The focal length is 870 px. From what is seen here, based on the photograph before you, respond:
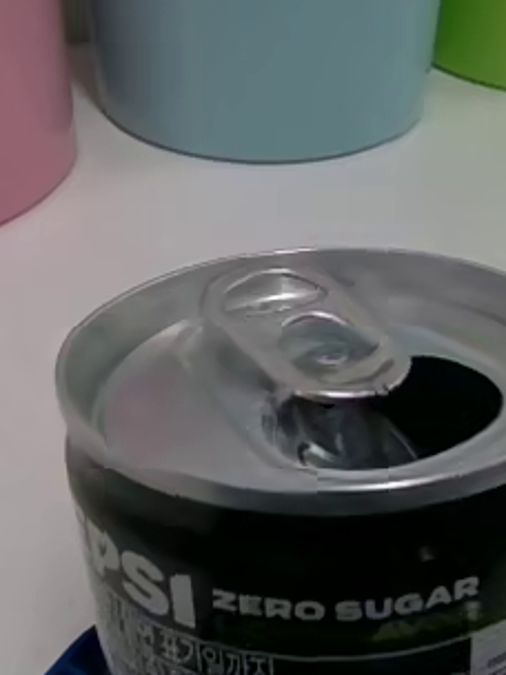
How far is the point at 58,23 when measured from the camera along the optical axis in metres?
0.316

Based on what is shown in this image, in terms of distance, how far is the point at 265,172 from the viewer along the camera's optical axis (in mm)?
349

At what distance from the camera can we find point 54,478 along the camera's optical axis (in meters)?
0.221

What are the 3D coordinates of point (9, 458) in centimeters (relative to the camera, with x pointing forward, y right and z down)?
(22.7, -6.0, 3.0)

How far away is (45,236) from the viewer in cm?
31.0

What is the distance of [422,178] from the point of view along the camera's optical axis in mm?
347

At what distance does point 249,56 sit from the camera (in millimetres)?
329

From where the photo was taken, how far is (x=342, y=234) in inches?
12.29

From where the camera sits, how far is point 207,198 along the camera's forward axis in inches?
13.09

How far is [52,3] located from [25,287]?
3.96 inches

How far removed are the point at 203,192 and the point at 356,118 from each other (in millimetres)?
71

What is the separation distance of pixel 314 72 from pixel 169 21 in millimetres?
57

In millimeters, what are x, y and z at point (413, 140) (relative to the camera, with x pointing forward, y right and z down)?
(372, 70, -85)

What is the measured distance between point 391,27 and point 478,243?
96 millimetres

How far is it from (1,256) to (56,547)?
12.9 cm

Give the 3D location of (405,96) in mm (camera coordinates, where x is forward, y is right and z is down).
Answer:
(363, 64, -102)

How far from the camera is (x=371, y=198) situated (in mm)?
333

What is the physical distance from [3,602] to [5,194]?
0.527ft
